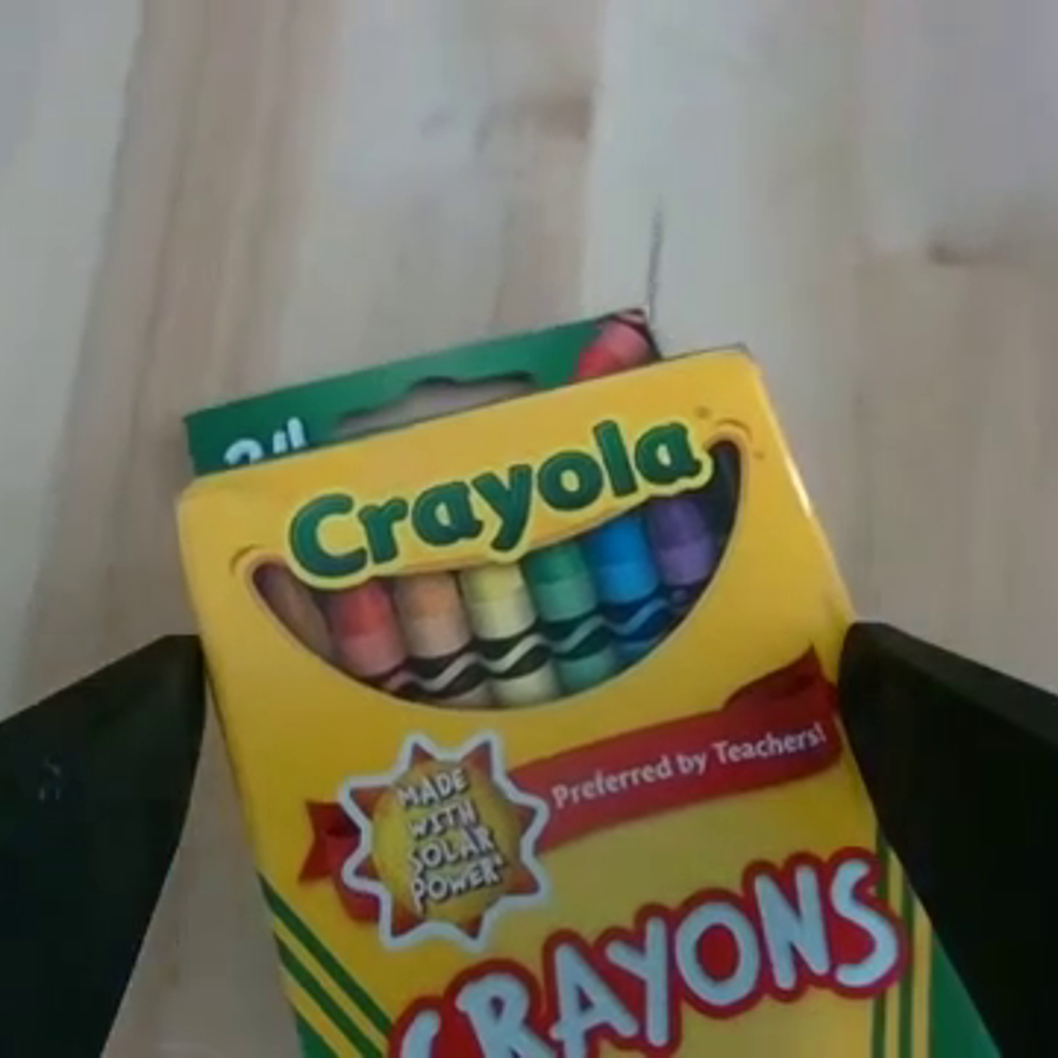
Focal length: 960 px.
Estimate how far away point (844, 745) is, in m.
0.104
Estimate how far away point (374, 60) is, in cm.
14.9
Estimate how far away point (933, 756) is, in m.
0.091
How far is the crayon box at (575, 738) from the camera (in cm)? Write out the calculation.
Actual size ≈ 6.6 cm
Edges: (245, 819), (836, 675)
Apparent size = √((836 − 245)² + (819 − 675)²) = 608 px
Depth = focal length × actual size / apparent size = 960 × 6.6 / 608 = 10.4 cm
